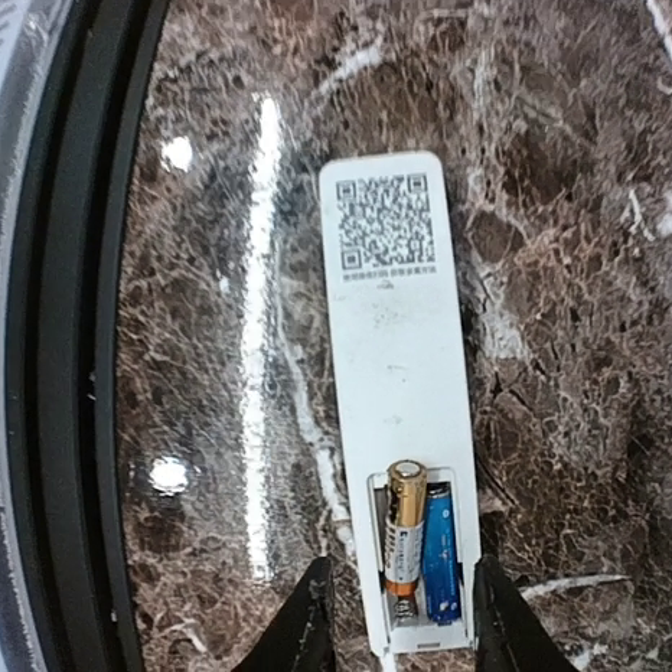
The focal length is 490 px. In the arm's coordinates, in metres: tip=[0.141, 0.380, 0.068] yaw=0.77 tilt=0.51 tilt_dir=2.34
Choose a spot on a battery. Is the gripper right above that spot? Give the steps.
Battery: pixel (407, 473)
Spot straight below the gripper: (403, 531)
Offset right in the picture: about 0.000 m
Offset up in the picture: about 0.016 m
Picture right, in the arm's axes = (cos(yaw), sin(yaw)) = (cos(0.77), sin(0.77)) = (0.718, 0.696)
Picture up, in the arm's axes = (-sin(yaw), cos(yaw)) = (-0.696, 0.718)
Move = offset right * picture right + offset up * picture up = 0.000 * (0.718, 0.696) + 0.016 * (-0.696, 0.718) = (-0.011, 0.011) m
Target = tip + move = (0.141, 0.380) + (-0.011, 0.011) = (0.130, 0.391) m
Distance to move = sqrt((-0.011)^2 + 0.011^2) = 0.016 m
Lined up (within 0.02 m)? 0.016 < 0.02, so yes
